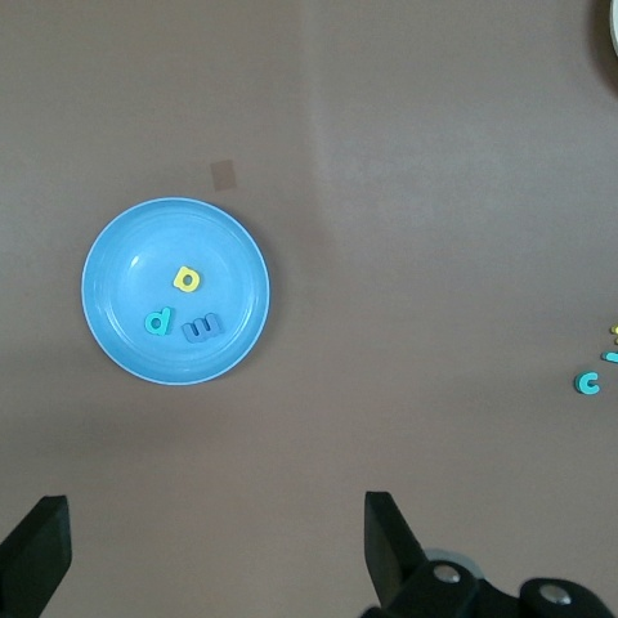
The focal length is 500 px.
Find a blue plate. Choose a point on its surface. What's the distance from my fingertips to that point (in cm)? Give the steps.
Where the fingertips would meet: pixel (219, 503), depth ≈ 16.4 cm
Blue plate: pixel (174, 327), depth ≈ 54.9 cm
Forward = object depth - fingertip depth = 54.9 - 16.4 = 38.5 cm
Right of the fingertips ≈ -7.4 cm
Down from the fingertips ≈ -4.8 cm
Total distance = √(forward² + right² + down²) = √(38.5² + (-7.4)² + (-4.8)²) = 39.5 cm
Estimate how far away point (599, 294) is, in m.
0.543
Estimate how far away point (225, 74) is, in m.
0.519
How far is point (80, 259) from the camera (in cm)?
54.5
